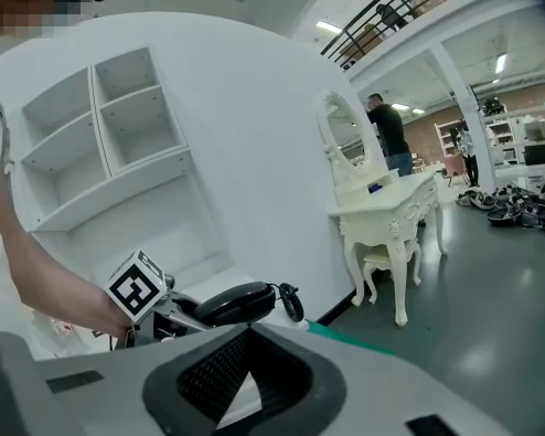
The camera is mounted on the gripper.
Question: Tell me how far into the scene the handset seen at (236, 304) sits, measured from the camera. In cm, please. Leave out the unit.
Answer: 23.5

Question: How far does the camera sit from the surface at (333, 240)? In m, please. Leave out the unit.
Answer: 1.090

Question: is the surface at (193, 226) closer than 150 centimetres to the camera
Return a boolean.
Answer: true

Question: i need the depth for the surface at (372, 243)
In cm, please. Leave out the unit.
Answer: 88.1

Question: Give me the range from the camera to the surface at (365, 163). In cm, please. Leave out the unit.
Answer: 124.6

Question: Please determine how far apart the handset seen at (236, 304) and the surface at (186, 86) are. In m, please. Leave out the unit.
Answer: 1.048

